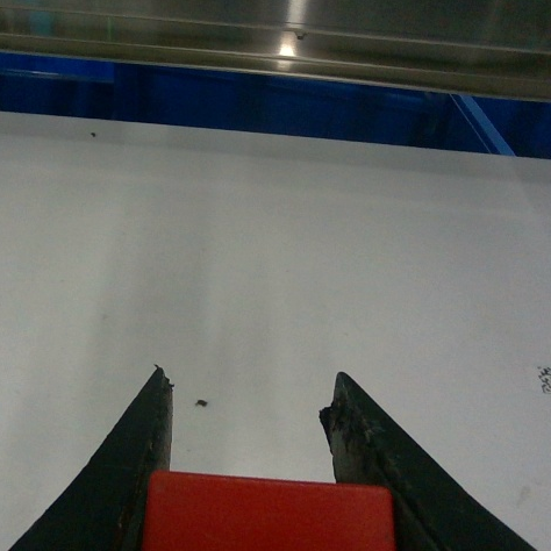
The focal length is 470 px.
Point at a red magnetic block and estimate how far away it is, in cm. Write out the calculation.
Pixel: (195, 510)
Opposite edges: (147, 510), (392, 510)
Size in pixels = 392 - 147 = 245 px
Physical size ≈ 3.6 cm
Distance = focal length × physical size / size in pixels = 470 × 3.6 / 245 = 6.9 cm
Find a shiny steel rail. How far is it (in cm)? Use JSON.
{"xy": [387, 50], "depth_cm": 35.6}
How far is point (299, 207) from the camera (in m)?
0.386
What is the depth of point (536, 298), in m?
0.342
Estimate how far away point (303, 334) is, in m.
0.308
